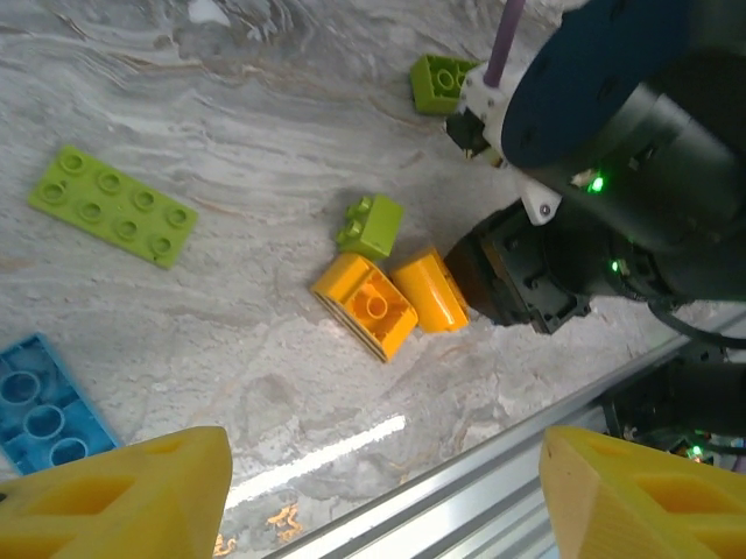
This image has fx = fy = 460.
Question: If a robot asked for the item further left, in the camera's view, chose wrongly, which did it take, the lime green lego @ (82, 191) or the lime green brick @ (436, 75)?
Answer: the lime green brick

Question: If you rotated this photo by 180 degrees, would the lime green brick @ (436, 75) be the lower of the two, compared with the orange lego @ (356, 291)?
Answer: yes

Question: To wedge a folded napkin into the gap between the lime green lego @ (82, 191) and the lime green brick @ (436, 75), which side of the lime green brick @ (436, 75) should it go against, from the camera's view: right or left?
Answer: left

